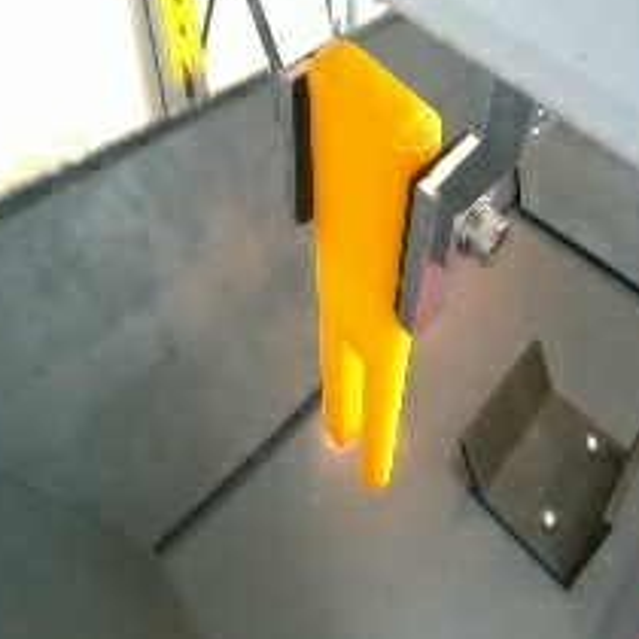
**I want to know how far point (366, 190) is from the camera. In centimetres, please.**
12.7cm

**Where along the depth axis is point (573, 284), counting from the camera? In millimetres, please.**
515mm

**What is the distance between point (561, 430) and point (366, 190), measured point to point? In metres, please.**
0.352m

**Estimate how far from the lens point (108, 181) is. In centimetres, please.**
35.8cm

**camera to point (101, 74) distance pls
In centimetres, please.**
43.5cm

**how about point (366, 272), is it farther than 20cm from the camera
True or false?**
false

